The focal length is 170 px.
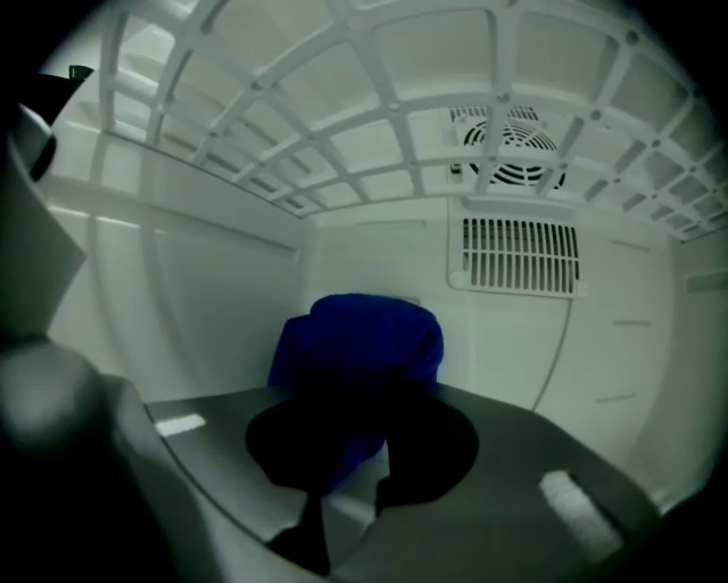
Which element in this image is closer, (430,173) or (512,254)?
(512,254)

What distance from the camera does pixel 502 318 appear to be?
93mm

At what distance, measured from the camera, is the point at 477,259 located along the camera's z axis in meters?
0.103

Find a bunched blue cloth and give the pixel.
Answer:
(357, 341)

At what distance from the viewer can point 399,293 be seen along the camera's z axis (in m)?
0.122

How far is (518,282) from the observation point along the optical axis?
0.297 ft

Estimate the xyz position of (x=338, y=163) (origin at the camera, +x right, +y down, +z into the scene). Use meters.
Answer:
(-0.014, -0.061, 0.073)

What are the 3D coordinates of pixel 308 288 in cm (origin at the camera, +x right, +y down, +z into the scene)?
(-5.3, 0.1, 15.2)

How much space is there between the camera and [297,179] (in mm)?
91

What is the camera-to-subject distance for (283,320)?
0.135 metres

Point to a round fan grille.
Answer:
(509, 139)

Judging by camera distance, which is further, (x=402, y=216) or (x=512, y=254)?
(x=402, y=216)

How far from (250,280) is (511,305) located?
17.5 centimetres

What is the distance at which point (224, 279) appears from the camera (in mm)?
90

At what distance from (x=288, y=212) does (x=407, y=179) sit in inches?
3.96

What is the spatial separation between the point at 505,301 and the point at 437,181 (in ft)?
0.317

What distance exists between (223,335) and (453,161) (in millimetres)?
158

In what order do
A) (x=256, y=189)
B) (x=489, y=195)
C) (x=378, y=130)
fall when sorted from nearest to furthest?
(x=489, y=195) → (x=256, y=189) → (x=378, y=130)

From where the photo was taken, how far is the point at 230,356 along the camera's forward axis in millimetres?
93

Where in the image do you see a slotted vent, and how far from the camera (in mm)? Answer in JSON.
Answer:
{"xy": [522, 256], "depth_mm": 90}
